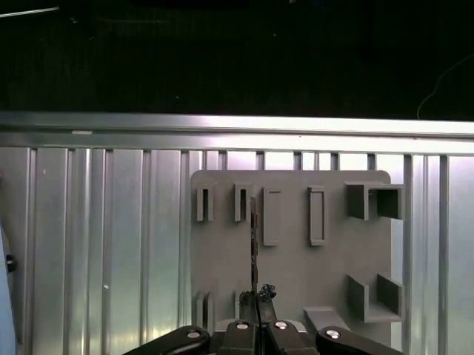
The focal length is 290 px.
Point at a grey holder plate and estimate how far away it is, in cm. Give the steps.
Location: (324, 243)
Endpoints: (191, 257), (390, 257)
Apparent span = 390 - 191 = 199 px
True span ~ 20.6 cm
Distance = focal length * true span / apparent span = 290 * 20.6 / 199 = 30.0 cm
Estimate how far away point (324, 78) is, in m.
1.102
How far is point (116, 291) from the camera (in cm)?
30.4
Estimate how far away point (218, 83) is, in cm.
109.3
